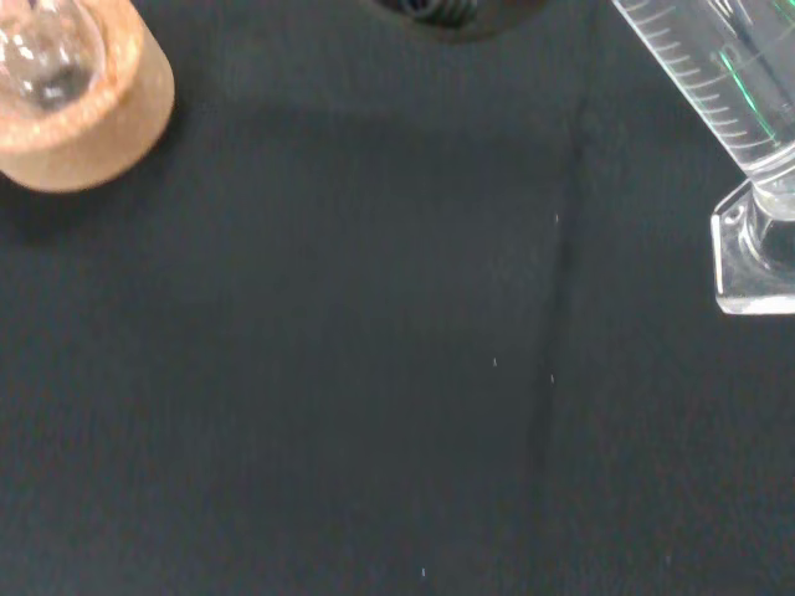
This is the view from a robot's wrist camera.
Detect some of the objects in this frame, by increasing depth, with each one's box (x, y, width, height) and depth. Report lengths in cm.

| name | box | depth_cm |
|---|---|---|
| clear glass flask | [0, 0, 106, 118] | 26.8 |
| round cork stand | [0, 0, 175, 192] | 27.2 |

